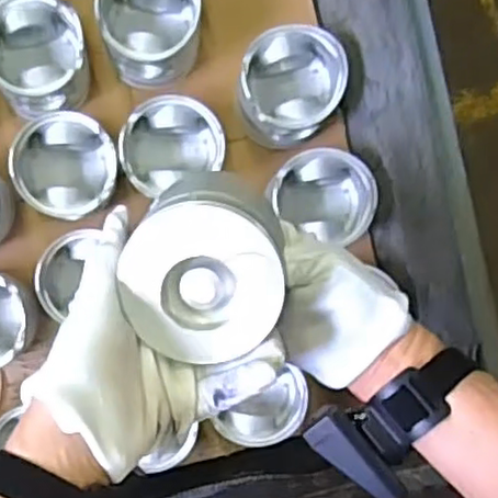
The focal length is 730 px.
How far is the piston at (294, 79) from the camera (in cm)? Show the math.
Edges: (293, 24), (292, 147)
True size ≈ 11.5 cm
Apparent size = sqrt((293 - 292)^2 + (147 - 24)^2) = 123 px
Depth = focal length * true size / apparent size = 730 * 11.5 / 123 = 68.3 cm
